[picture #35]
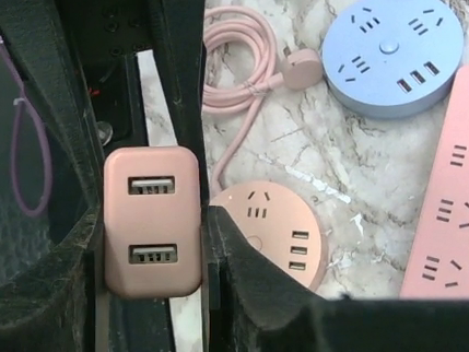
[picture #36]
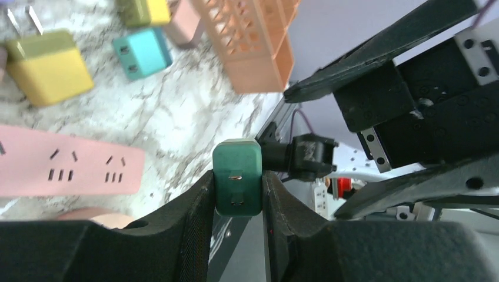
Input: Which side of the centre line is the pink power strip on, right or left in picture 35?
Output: right
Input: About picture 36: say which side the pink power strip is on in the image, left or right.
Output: left
